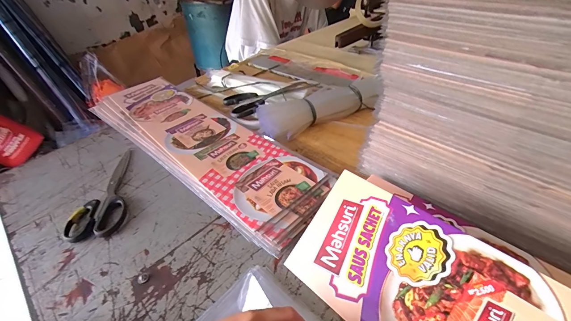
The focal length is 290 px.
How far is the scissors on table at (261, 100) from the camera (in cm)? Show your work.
Endpoints: (224, 103), (317, 84)
Physical size ~ 18.9 cm
Size in the image = sqrt((317 - 224)**2 + (103 - 84)**2) = 95 px
Depth = focal length * physical size / size in the image = 290 * 18.9 / 95 = 57.7 cm
